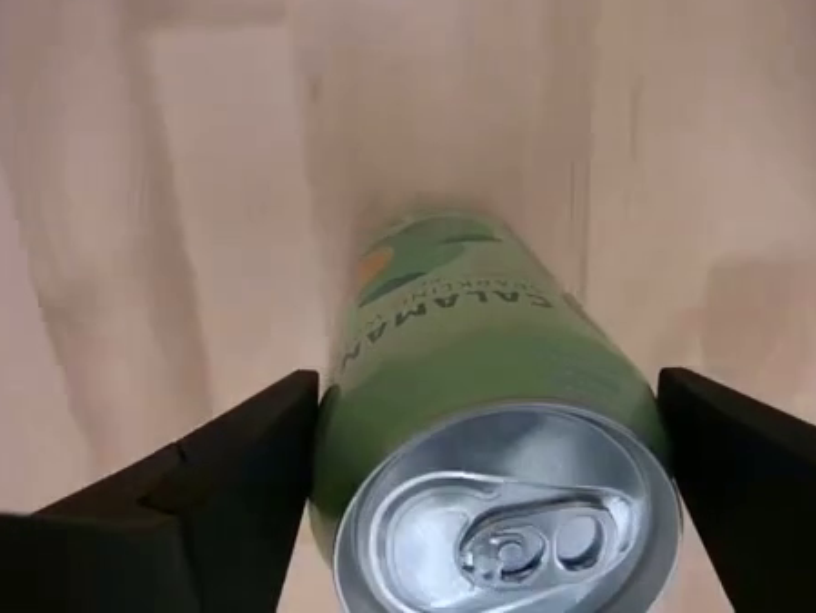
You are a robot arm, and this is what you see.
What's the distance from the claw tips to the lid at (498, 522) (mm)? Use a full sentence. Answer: The lid at (498, 522) is located 27mm from the end effector's fingertips.
